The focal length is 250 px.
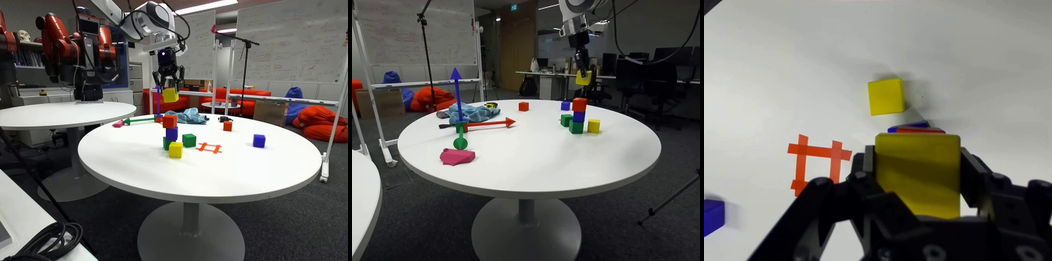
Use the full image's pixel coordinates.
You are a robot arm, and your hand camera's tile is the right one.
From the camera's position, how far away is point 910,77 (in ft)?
1.317

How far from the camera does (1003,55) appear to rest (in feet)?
1.245

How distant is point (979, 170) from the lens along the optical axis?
0.446 ft

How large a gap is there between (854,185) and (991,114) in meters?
0.335

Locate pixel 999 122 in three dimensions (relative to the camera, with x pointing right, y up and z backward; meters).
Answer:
(0.185, 0.013, -0.389)

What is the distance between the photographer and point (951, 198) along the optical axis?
0.153 m

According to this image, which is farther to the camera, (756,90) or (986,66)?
(756,90)

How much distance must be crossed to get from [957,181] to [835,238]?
1.166ft

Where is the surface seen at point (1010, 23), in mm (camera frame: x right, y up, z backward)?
(193, 157, -375)

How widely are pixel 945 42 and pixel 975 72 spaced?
0.064 m

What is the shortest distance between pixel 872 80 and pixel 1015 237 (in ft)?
1.163

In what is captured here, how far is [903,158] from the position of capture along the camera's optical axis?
156mm

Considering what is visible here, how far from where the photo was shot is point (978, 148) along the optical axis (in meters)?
0.397

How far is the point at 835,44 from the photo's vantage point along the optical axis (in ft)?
1.357

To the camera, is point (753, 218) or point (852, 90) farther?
point (753, 218)

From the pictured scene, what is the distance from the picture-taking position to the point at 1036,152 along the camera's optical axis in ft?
1.266

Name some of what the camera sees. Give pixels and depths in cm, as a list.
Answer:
- orange tape square (818, 151): 43.3 cm
- yellow cube (917, 181): 15.5 cm

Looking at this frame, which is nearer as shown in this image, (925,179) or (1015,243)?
(1015,243)
